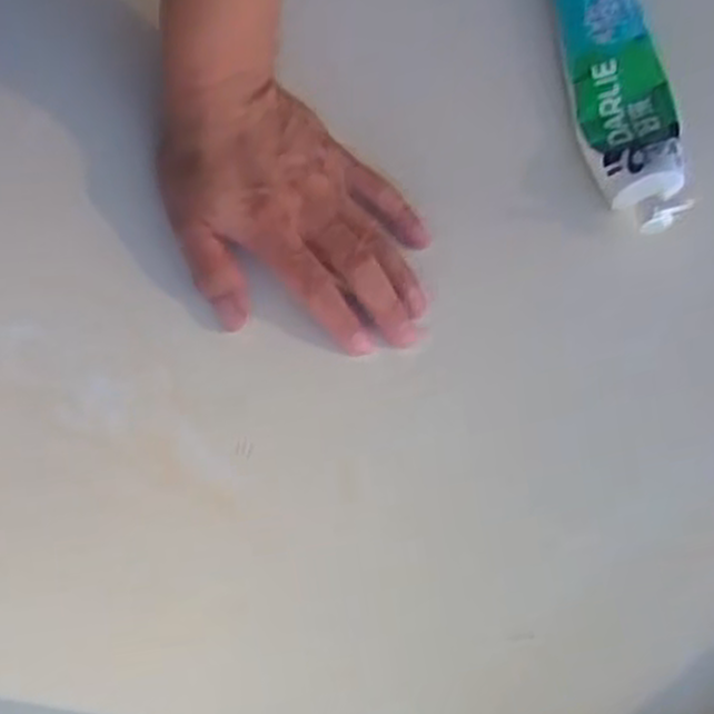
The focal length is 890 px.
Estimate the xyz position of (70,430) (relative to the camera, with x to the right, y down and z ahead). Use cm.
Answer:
(-15.6, 3.9, 46.6)

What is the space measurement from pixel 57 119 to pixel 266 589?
0.288 meters

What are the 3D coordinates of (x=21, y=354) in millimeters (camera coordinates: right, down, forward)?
(-186, -3, 475)

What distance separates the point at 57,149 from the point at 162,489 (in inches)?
7.98

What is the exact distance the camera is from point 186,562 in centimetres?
45.8

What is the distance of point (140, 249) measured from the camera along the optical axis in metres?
0.497

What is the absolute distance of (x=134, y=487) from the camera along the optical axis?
1.513ft

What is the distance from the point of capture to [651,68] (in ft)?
1.901

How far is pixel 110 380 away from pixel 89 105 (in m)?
0.158

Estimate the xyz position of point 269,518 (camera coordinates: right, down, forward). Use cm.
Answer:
(-4.8, 8.8, 47.5)

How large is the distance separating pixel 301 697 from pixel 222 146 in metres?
0.293

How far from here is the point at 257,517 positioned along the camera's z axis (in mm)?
474

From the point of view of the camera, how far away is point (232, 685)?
44.1 centimetres

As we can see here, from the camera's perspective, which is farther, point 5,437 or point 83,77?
point 83,77

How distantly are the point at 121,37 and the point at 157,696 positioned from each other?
36.7cm

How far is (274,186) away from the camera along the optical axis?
491 mm

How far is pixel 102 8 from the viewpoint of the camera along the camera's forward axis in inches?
20.71

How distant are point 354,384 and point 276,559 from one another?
0.110 m

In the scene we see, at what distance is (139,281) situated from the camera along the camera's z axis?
19.39 inches
